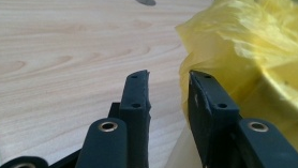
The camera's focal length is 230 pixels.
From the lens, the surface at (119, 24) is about 363 mm away.
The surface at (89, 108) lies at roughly 226 mm from the camera.
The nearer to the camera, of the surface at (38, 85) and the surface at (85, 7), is the surface at (38, 85).
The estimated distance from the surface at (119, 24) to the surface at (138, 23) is 39 mm.
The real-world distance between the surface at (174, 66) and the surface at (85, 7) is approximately 175 mm.
